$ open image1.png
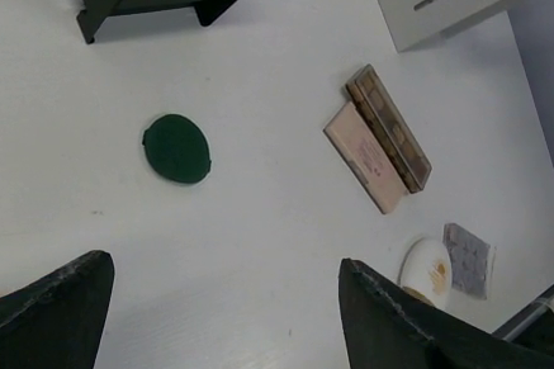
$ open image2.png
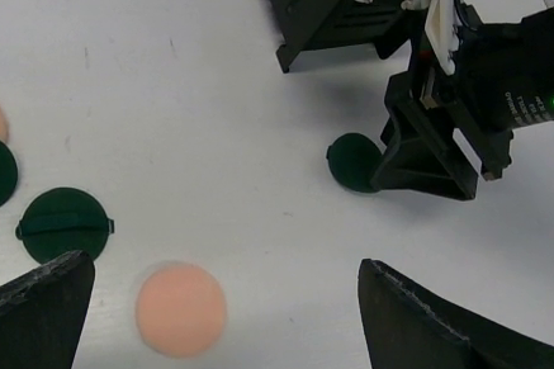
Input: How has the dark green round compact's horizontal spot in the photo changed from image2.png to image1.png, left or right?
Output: Right
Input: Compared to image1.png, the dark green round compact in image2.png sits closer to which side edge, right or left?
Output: Left
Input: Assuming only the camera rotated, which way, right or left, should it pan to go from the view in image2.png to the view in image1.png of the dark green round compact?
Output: Left
